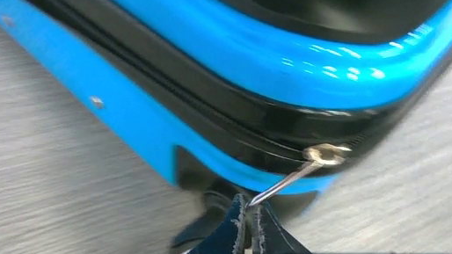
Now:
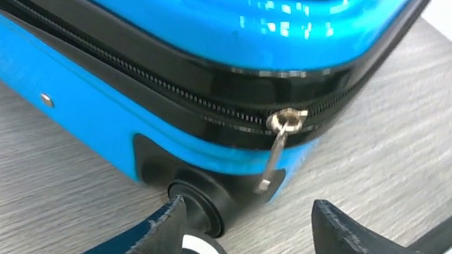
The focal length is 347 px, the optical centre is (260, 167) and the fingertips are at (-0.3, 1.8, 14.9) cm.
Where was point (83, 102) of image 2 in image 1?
[132, 110]
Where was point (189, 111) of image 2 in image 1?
[230, 135]
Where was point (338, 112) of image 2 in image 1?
[376, 144]
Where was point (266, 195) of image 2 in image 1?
[297, 210]
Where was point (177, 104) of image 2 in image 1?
[220, 127]
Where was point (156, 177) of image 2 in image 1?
[191, 185]
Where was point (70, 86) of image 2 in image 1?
[121, 95]
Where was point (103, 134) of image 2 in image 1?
[146, 141]
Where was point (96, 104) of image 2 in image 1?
[144, 114]
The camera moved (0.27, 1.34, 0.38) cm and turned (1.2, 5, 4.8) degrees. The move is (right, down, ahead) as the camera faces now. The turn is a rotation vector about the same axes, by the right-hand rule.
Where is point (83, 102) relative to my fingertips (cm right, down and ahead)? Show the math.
Same point in image 1: (132, 110)
Lens distortion: small
Corrected for the turn = (132, 110) rotated by (-1.2, -5, -4.8) degrees = (93, 128)
Disparity in y = 128 - 102 = 26 px
Pixels from centre = 128 - 167 = -39 px
Depth = (focal length * move down - pixels from centre * move ahead) / disparity = (347 * 1.34 - (-39) * 0.38) / 26 = (464.98 - (-14.82)) / 26 = 479.8 / 26 = 18.5 cm
Right of the camera = (x - centre x) * depth / focal length = (83 - 260) * 18.5 / 347 = -9.4 cm
Down from the camera = (y - centre y) * depth / focal length = (102 - 167) * 18.5 / 347 = -3.5 cm
Offset = (right, down, depth) - fingertips = (-9.4, -3.5, 18.5) - (-0.3, 1.8, 14.9) = (-9.1, -5.3, 3.6) cm
Is that point where the fingertips would close? no
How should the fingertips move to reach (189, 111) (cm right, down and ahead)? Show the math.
Same point in image 1: (230, 135)
Lens distortion: small
Corrected for the turn = (230, 135) rotated by (-1.2, -5, -4.8) degrees = (197, 146)
Disparity in y = 146 - 111 = 35 px
Pixels from centre = 146 - 167 = -21 px
Depth = (focal length * move down - pixels from centre * move ahead) / disparity = (347 * 1.34 - (-21) * 0.38) / 35 = (464.98 - (-7.98)) / 35 = 472.96 / 35 = 13.5 cm
Right of the camera = (x - centre x) * depth / focal length = (189 - 260) * 13.5 / 347 = -2.8 cm
Down from the camera = (y - centre y) * depth / focal length = (111 - 167) * 13.5 / 347 = -2.2 cm
Offset = (right, down, depth) - fingertips = (-2.8, -2.2, 13.5) - (-0.3, 1.8, 14.9) = (-2.5, -4.0, -1.4) cm
Is that point where the fingertips would close? no
